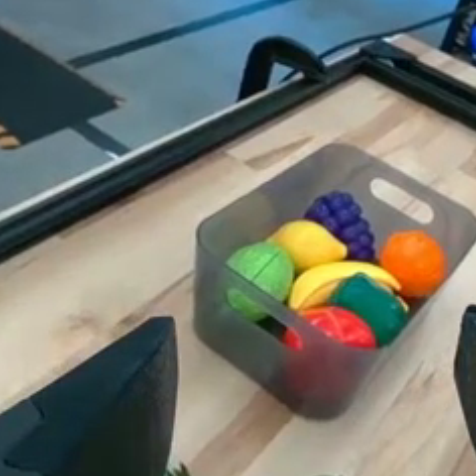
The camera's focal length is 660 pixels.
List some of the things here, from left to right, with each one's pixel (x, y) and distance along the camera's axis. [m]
- green round fruit: [267, 265], 0.453 m
- yellow lemon: [309, 245], 0.491 m
- yellow lemon: [317, 285], 0.465 m
- purple grape bunch: [337, 212], 0.519 m
- red tomato: [337, 323], 0.413 m
- orange fruit: [414, 257], 0.498 m

